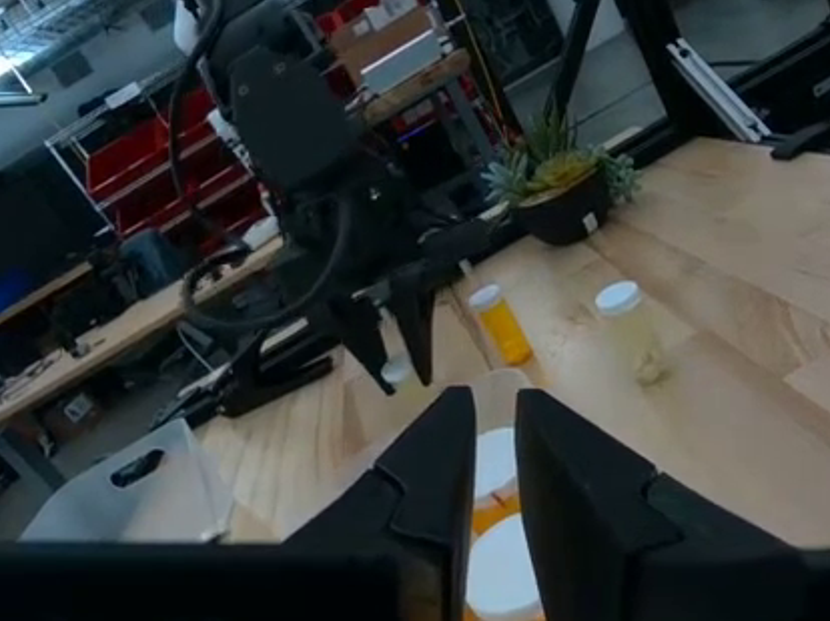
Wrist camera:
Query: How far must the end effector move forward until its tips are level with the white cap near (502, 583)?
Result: 8.3 centimeters
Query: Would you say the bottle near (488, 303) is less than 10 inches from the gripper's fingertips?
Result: No
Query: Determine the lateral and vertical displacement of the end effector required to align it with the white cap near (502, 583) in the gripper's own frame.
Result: Right 0.9 centimeters and down 11.1 centimeters
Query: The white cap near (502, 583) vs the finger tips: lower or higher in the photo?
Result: Lower
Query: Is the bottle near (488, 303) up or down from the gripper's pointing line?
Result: Down
